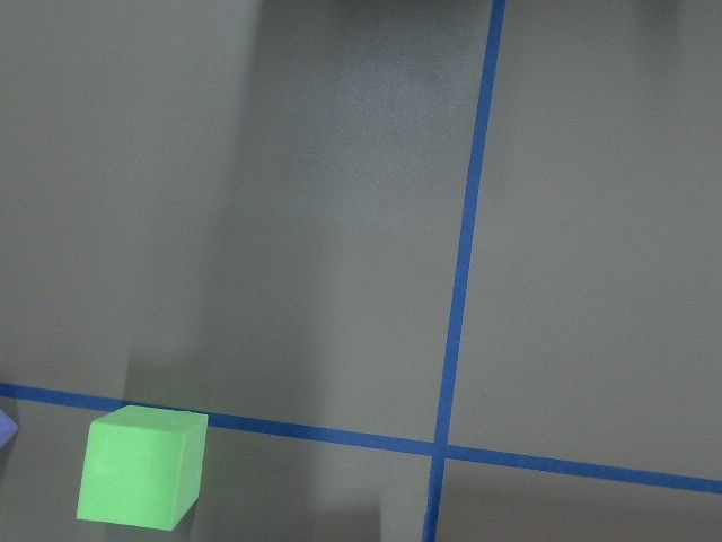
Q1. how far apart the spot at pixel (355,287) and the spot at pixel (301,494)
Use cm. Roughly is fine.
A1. 16 cm

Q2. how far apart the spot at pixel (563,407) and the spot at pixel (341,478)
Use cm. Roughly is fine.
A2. 18 cm

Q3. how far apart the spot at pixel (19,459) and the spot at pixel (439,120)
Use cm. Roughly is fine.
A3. 41 cm

